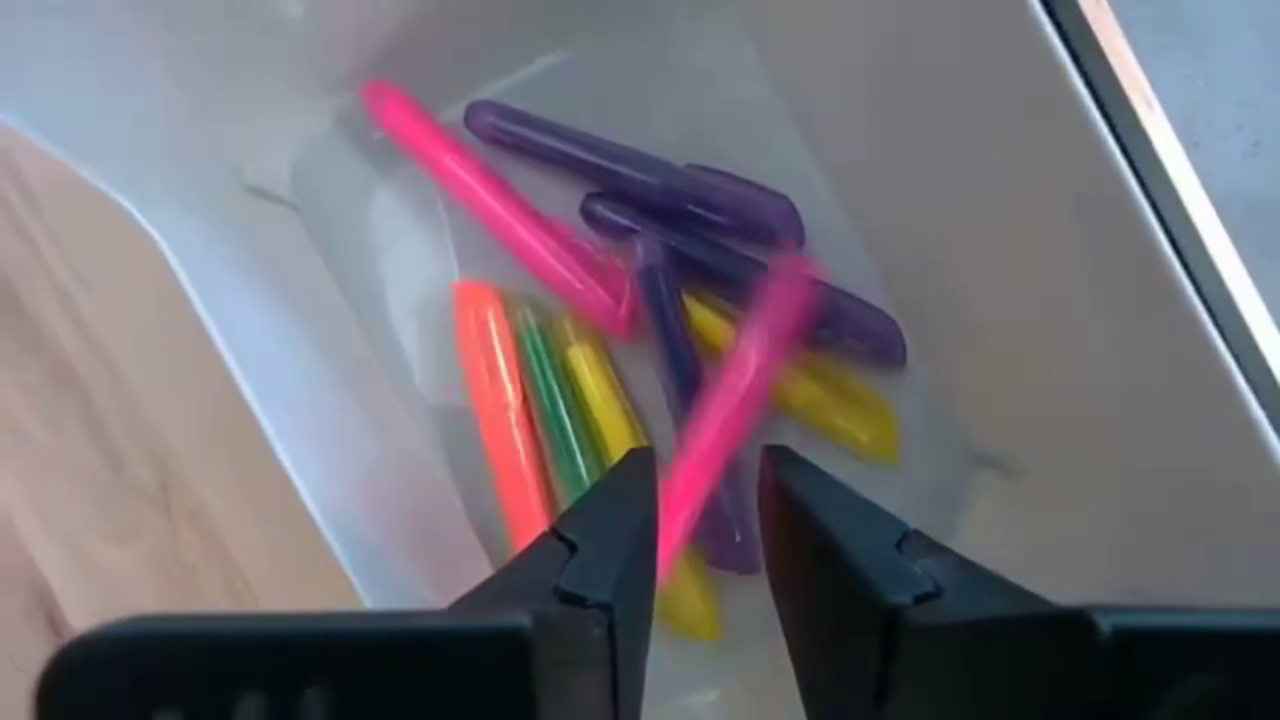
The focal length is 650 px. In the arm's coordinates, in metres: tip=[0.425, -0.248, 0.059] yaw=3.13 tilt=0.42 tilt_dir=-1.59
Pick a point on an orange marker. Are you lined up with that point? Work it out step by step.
Orange marker: pixel (487, 339)
Spot straight below the gripper: (693, 447)
Error right in the picture: about -0.050 m
Error up in the picture: about 0.025 m
Picture right, in the arm's axes = (cos(yaw), sin(yaw)) = (cos(3.13), sin(3.13)) = (-1.000, 0.012)
Picture up, in the arm's axes = (-sin(yaw), cos(yaw)) = (-0.012, -1.000)
Move = error right * picture right + error up * picture up = -0.050 * (-1.000, 0.012) + 0.025 * (-0.012, -1.000) = (0.050, -0.026) m
Goal = tip + move = (0.425, -0.248) + (0.050, -0.026) = (0.475, -0.274) m
Length of the move = sqrt(0.050^2 + (-0.026)^2) = 0.056 m
Lined up (within 0.02 m)? 0.056 >= 0.02, so no
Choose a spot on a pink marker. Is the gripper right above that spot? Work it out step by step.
Pink marker: pixel (567, 263)
Spot straight below the gripper: (693, 447)
Error right in the picture: about -0.031 m
Error up in the picture: about 0.044 m
Picture right, in the arm's axes = (cos(yaw), sin(yaw)) = (cos(3.13), sin(3.13)) = (-1.000, 0.012)
Picture up, in the arm's axes = (-sin(yaw), cos(yaw)) = (-0.012, -1.000)
Move = error right * picture right + error up * picture up = -0.031 * (-1.000, 0.012) + 0.044 * (-0.012, -1.000) = (0.030, -0.044) m
Goal = tip + move = (0.425, -0.248) + (0.030, -0.044) = (0.455, -0.292) m
Length of the move = sqrt(0.030^2 + (-0.044)^2) = 0.053 m
Lined up (within 0.02 m)? 0.053 >= 0.02, so no
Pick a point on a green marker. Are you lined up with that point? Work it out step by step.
Green marker: pixel (575, 469)
Spot straight below the gripper: (693, 447)
Error right in the picture: about -0.029 m
Error up in the picture: about -0.005 m
Picture right, in the arm's axes = (cos(yaw), sin(yaw)) = (cos(3.13), sin(3.13)) = (-1.000, 0.012)
Picture up, in the arm's axes = (-sin(yaw), cos(yaw)) = (-0.012, -1.000)
Move = error right * picture right + error up * picture up = -0.029 * (-1.000, 0.012) + (-0.005) * (-0.012, -1.000) = (0.029, 0.005) m
Goal = tip + move = (0.425, -0.248) + (0.029, 0.005) = (0.454, -0.243) m
Length of the move = sqrt(0.029^2 + 0.005^2) = 0.029 m
Lined up (within 0.02 m)? 0.029 >= 0.02, so no
